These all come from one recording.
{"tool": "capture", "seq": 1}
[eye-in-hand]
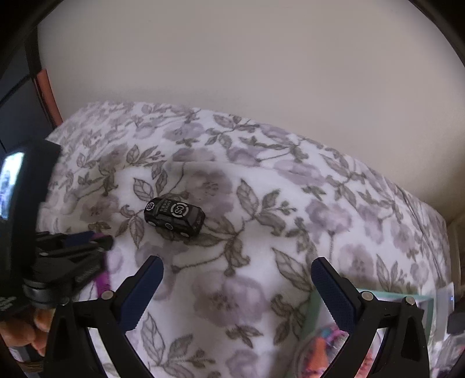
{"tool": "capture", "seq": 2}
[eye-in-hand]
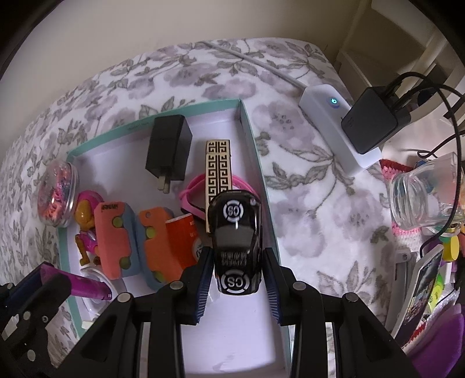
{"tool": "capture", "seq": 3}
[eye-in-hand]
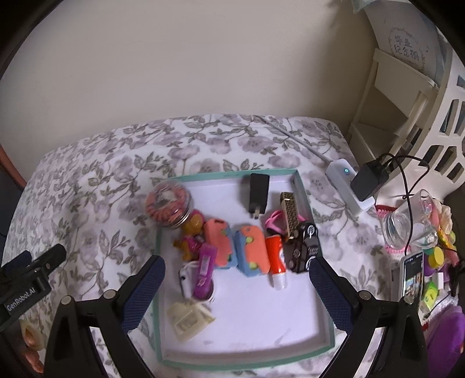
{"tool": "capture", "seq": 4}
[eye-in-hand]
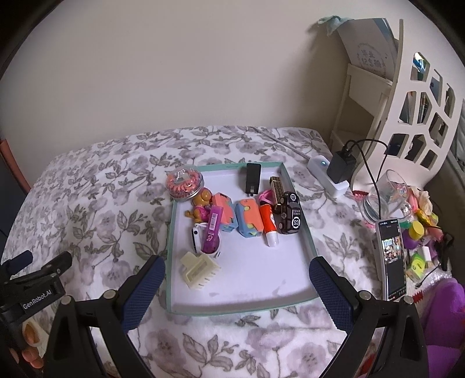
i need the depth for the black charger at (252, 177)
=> roughly 0.345 meters
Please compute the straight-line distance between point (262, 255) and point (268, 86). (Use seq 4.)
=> roughly 0.500 meters
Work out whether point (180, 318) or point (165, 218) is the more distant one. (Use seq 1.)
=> point (165, 218)
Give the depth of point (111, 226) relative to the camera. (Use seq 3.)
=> roughly 0.282 meters
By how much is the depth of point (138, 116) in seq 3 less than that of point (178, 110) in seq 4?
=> 0.073 meters
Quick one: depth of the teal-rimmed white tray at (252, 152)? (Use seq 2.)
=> roughly 0.154 meters
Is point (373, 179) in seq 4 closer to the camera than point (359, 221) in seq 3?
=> nope
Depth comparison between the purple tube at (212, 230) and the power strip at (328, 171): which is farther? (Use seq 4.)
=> the power strip
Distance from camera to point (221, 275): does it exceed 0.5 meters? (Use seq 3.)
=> nope
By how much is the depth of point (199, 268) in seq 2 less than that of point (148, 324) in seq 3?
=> 0.104 meters
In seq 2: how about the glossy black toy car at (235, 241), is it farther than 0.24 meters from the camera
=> nope
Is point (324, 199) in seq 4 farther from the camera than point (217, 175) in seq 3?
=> yep
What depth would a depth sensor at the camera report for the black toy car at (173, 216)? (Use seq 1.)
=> roughly 0.177 meters
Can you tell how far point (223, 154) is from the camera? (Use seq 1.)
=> roughly 0.264 meters
